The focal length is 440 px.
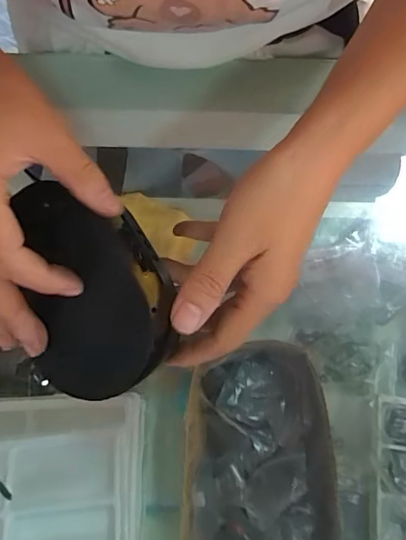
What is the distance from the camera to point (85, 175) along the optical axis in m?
0.22

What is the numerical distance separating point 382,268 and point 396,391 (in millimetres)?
146

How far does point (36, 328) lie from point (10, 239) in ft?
0.18

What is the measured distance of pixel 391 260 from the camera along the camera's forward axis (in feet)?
1.84

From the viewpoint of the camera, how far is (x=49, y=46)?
1.084 ft

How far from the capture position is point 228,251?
20.7cm

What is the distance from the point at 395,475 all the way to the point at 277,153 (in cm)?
42.7

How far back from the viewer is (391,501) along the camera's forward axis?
0.49m

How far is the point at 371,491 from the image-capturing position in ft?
1.68

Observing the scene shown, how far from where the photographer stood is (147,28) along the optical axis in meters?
0.24

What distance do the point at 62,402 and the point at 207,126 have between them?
10.90 inches

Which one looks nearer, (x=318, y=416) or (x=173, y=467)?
(x=318, y=416)

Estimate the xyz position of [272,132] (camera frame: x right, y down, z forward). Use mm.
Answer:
(54, -109, 328)

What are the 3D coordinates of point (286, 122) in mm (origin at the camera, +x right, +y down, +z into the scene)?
(64, -115, 322)

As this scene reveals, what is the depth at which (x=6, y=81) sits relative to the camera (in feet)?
0.69

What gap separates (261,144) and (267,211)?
0.15 m

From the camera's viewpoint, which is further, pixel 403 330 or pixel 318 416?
pixel 403 330

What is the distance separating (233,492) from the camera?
0.49m

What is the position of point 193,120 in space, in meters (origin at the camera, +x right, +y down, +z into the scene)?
(-0.007, -0.116, 0.325)

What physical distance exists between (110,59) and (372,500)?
51.0 centimetres
